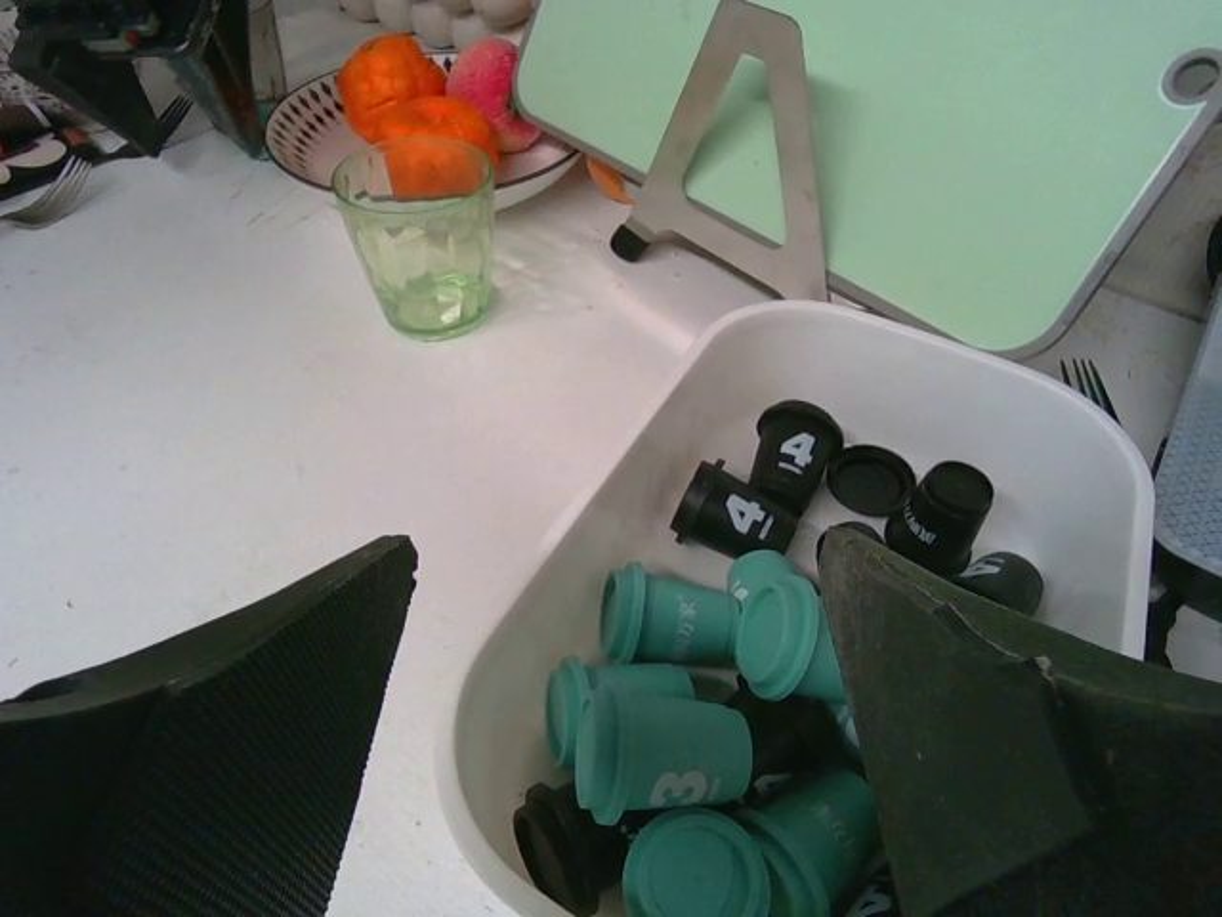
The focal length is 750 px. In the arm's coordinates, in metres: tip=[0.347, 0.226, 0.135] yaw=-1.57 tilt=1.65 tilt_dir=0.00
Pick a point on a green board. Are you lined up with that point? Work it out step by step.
Green board: pixel (999, 138)
Going straight down, the gripper lands at: (590, 698)
Gap right in the picture ≈ 0.158 m
Gap up in the picture ≈ 0.206 m
Picture right, in the arm's axes = (cos(yaw), sin(yaw)) = (cos(-1.57), sin(-1.57)) = (0.001, -1.000)
Picture up, in the arm's axes = (-sin(yaw), cos(yaw)) = (1.000, 0.001)
Move = gap right × picture right + gap up × picture up = 0.158 × (0.001, -1.000) + 0.206 × (1.000, 0.001) = (0.206, -0.158) m
Goal = tip + move = (0.347, 0.226) + (0.206, -0.158) = (0.553, 0.068) m
Distance to move = √(0.206² + (-0.158)²) = 0.260 m
Lined up (within 0.02 m)? 0.260 ≥ 0.02, so no
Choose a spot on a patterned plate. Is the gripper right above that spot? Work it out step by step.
Patterned plate: pixel (312, 134)
Going straight down, the gripper lands at: (590, 698)
Gap right in the picture ≈ -0.186 m
Gap up in the picture ≈ 0.390 m
Picture right, in the arm's axes = (cos(yaw), sin(yaw)) = (cos(-1.57), sin(-1.57)) = (0.001, -1.000)
Picture up, in the arm's axes = (-sin(yaw), cos(yaw)) = (1.000, 0.001)
Move = gap right × picture right + gap up × picture up = -0.186 × (0.001, -1.000) + 0.390 × (1.000, 0.001) = (0.390, 0.186) m
Goal = tip + move = (0.347, 0.226) + (0.390, 0.186) = (0.737, 0.412) m
Distance to move = √(0.390² + 0.186²) = 0.432 m
Lined up (within 0.02 m)? 0.432 ≥ 0.02, so no
